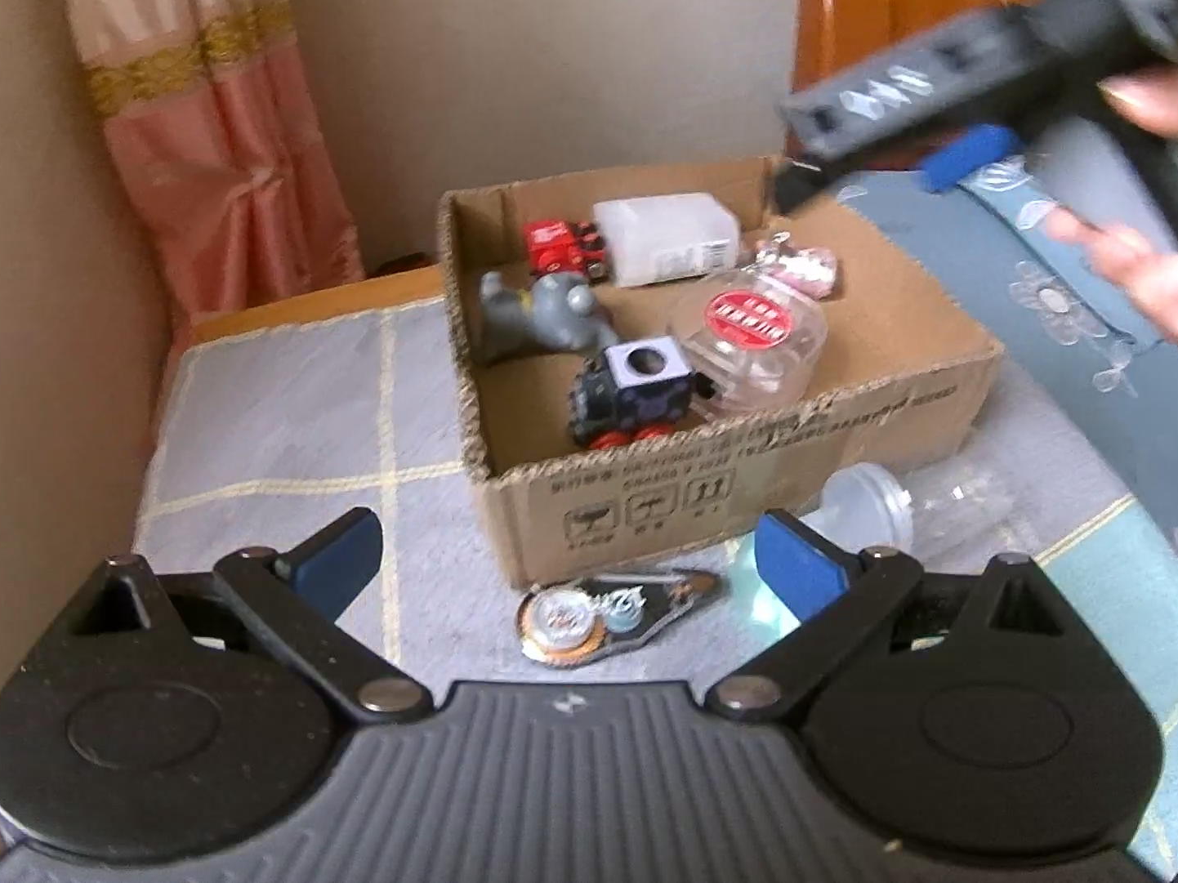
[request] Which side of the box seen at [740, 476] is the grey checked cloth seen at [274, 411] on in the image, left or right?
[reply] Left.
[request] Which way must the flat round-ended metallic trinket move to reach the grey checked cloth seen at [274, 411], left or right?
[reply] Left.
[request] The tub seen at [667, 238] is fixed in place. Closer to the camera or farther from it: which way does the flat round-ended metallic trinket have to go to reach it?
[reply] Farther.
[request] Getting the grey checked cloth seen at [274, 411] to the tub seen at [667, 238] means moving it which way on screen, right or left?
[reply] Right.
